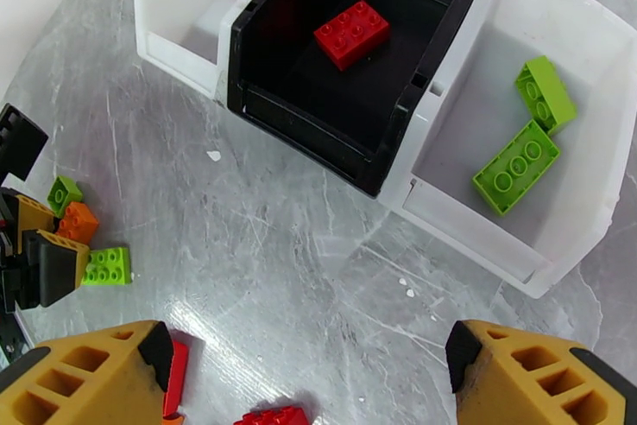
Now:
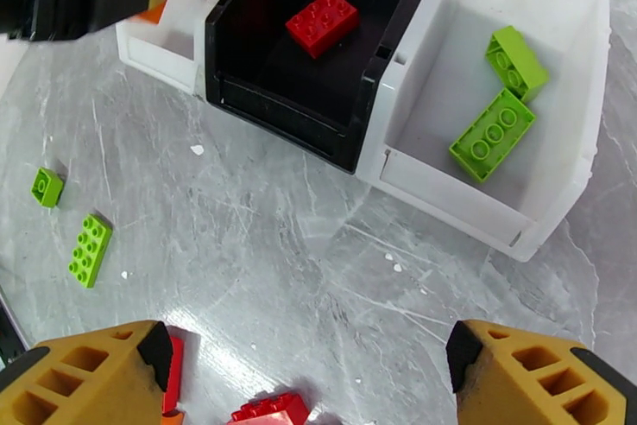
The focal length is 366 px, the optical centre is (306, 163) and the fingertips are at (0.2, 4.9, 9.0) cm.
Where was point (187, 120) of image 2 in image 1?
[205, 123]
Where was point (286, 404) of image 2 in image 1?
[289, 418]
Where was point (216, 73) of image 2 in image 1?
[239, 82]
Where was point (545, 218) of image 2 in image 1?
[562, 260]
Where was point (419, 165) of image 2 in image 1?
[442, 196]
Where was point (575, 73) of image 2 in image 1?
[602, 109]
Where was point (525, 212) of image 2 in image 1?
[541, 250]
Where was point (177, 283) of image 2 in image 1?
[185, 290]
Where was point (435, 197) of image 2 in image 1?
[454, 228]
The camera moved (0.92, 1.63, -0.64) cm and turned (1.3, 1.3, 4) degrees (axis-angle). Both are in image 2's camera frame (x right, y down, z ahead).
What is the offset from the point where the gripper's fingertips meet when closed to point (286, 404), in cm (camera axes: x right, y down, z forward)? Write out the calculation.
Match in image 1: (289, 418)
Lens distortion: too large to triangulate
Estimated depth ≈ 19.6 cm
Right of the camera ≈ -1.3 cm
Down from the camera ≈ 15.6 cm
From the fingertips = (right, down, depth) − fingertips = (-1.3, 15.6, 19.6) − (0.2, 4.9, 9.0) = (-1.5, 10.7, 10.6) cm
Between the fingers? no
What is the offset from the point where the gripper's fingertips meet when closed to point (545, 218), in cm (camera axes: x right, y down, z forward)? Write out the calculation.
Match in image 1: (562, 260)
Lens distortion: too large to triangulate
Estimated depth ≈ 15.9 cm
Right of the camera ≈ 12.8 cm
Down from the camera ≈ 2.9 cm
From the fingertips = (right, down, depth) − fingertips = (12.8, 2.9, 15.9) − (0.2, 4.9, 9.0) = (12.6, -2.0, 6.9) cm
Between the fingers? no
